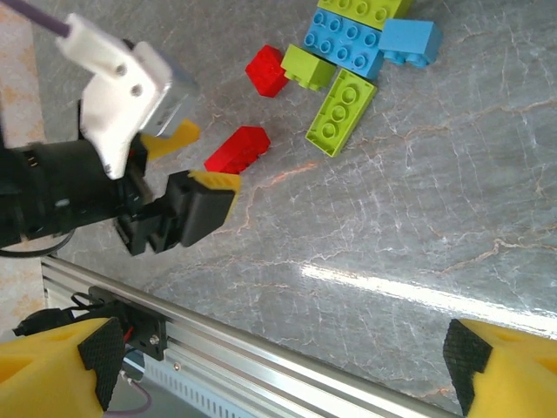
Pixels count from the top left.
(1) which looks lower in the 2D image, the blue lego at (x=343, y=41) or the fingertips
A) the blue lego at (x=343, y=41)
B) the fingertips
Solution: B
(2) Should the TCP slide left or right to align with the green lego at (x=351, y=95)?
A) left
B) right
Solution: B
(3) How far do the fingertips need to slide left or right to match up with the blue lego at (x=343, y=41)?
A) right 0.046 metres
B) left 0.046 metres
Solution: A
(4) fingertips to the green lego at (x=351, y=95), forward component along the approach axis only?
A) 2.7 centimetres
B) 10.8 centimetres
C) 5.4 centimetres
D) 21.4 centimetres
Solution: D
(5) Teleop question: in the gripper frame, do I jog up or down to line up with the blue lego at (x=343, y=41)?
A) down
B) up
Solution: B
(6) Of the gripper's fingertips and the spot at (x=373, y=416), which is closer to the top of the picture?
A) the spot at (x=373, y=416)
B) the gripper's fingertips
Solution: B
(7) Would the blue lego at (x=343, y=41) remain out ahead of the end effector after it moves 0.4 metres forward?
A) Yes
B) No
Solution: B
